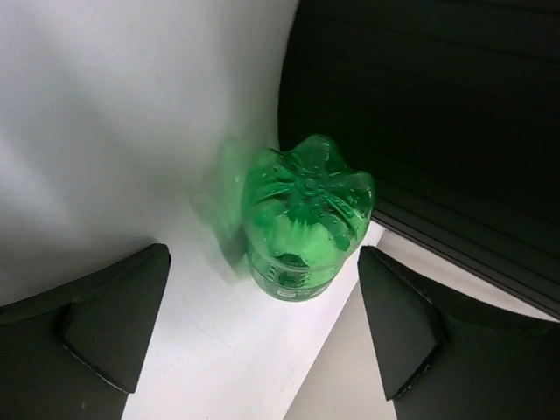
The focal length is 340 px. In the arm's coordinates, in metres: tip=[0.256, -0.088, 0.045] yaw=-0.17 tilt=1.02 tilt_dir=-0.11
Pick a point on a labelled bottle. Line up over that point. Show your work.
Labelled bottle: at (306, 205)
Where the gripper would land: (261, 251)
Error right in the image ~ 0.019 m
Error up in the image ~ 0.018 m
Image right, in the arm's axes = (cos(yaw), sin(yaw)) = (cos(-0.17), sin(-0.17)) = (0.986, -0.169)
Image up, in the arm's axes = (-sin(yaw), cos(yaw)) = (0.169, 0.986)
Move = error right * image right + error up * image up = 0.019 * (0.986, -0.169) + 0.018 * (0.169, 0.986) = (0.022, 0.015) m
New position = tip + move = (0.256, -0.088) + (0.022, 0.015) = (0.278, -0.073) m
Length of the move = sqrt(0.022**2 + 0.015**2) = 0.027 m
Lined up before the move (within 0.02 m)? 0.027 >= 0.02, so no
